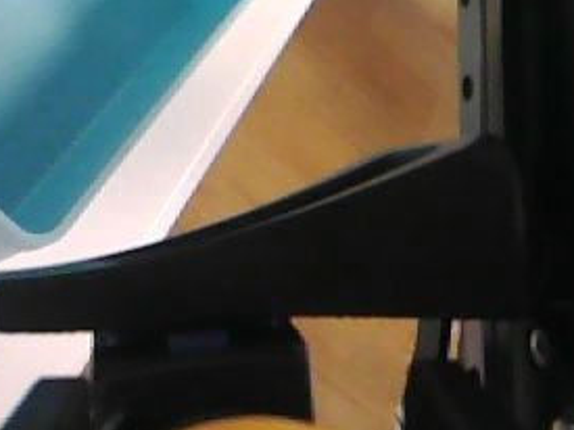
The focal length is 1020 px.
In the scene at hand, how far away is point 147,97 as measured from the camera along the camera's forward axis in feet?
1.438

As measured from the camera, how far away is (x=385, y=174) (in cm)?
15.0

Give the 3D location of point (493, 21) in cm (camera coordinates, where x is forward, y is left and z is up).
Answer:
(16.4, -3.4, 3.1)

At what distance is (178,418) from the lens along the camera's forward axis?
13.7cm

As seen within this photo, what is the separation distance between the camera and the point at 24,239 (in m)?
0.370

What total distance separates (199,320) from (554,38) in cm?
7.2

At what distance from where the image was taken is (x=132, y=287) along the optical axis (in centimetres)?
13.9

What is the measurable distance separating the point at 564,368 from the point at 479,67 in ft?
0.159

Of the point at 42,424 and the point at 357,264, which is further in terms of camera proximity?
the point at 357,264

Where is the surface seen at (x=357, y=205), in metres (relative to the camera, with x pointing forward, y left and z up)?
(0.145, -0.010, 0.001)

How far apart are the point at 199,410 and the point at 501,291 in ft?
0.142

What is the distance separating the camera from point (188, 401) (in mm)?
137

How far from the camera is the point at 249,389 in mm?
139

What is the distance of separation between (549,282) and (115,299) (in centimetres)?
6.6

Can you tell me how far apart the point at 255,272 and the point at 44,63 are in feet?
1.220

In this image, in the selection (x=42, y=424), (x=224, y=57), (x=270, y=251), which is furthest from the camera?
(x=224, y=57)

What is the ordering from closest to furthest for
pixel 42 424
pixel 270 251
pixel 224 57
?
pixel 42 424
pixel 270 251
pixel 224 57

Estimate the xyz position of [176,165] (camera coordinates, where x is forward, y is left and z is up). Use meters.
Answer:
(0.536, 0.058, 0.026)

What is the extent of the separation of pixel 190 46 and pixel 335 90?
49.07 inches

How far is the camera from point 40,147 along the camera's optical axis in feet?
1.560

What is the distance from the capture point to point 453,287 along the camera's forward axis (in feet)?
0.464

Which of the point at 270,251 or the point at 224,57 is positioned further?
the point at 224,57
